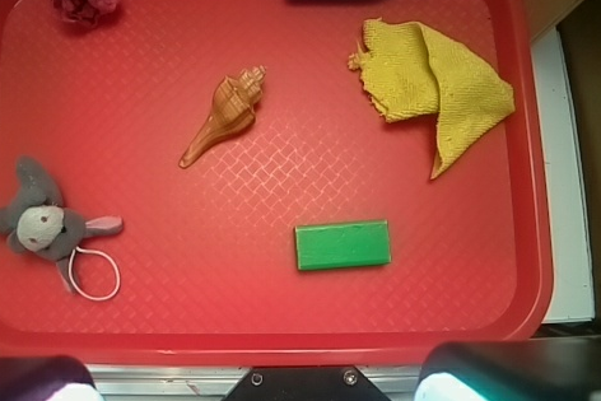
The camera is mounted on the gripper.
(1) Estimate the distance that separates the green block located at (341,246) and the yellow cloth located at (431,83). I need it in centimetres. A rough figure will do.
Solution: Best guess: 13 cm.
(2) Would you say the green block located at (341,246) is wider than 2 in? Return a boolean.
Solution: False
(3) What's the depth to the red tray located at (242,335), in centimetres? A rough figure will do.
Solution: Approximately 28 cm.
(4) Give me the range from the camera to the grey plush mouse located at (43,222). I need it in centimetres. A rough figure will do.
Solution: About 26 cm.
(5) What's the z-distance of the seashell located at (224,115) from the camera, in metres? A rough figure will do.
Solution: Roughly 0.28 m from the viewpoint.
